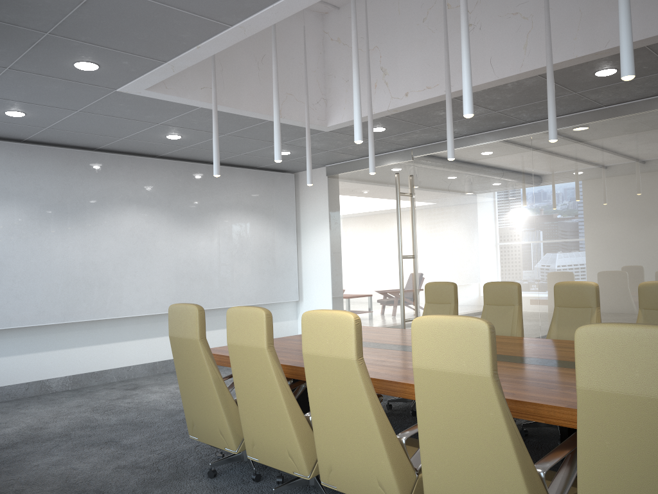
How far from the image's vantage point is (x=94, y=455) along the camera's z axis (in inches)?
205

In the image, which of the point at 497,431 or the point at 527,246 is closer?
the point at 497,431

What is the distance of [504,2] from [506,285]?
115 inches

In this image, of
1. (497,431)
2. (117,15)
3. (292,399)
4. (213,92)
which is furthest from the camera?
(213,92)

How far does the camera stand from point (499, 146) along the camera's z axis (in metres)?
8.19

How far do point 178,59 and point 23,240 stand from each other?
165 inches

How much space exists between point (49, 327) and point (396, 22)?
6.20m

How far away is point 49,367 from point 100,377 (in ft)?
2.47

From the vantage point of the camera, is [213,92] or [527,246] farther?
[527,246]

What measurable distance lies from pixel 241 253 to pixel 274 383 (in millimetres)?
6661

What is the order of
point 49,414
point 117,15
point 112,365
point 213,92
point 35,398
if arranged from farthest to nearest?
point 112,365 → point 35,398 → point 49,414 → point 213,92 → point 117,15

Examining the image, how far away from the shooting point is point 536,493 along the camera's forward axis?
2.59m

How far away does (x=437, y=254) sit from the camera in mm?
8939

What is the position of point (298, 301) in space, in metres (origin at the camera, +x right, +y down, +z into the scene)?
(-0.61, 1.09, 11.31)

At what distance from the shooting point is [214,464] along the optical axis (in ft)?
15.0

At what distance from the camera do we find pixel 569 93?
255 inches

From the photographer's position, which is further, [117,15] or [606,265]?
[606,265]

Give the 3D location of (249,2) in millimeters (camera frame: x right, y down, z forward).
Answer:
(-551, -1697, 3956)

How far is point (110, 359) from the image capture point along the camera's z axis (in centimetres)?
863

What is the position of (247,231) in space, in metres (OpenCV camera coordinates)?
(-1.47, -0.28, 10.30)

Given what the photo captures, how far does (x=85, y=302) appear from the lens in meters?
8.20

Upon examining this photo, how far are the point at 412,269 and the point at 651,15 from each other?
5.22 m

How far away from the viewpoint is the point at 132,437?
574cm
